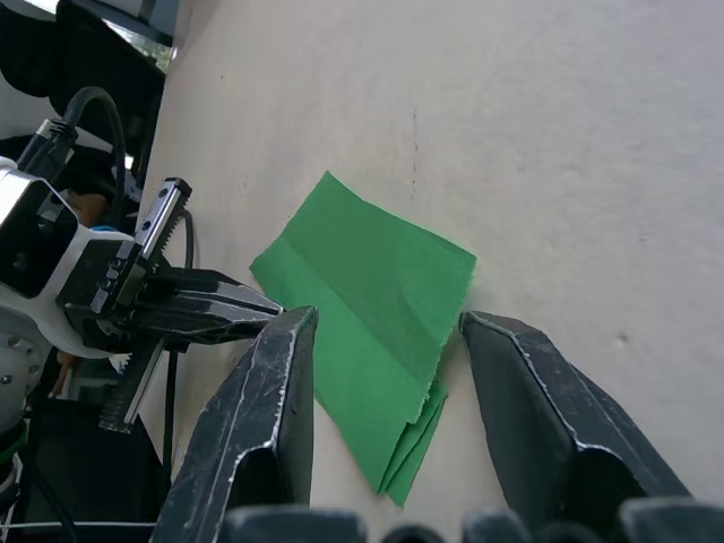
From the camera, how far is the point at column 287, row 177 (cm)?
21.6

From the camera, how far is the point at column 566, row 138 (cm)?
10.0

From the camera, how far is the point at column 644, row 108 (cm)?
8.6

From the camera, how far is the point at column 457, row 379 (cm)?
11.1

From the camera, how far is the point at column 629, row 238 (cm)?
8.6

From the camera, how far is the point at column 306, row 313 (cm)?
9.4

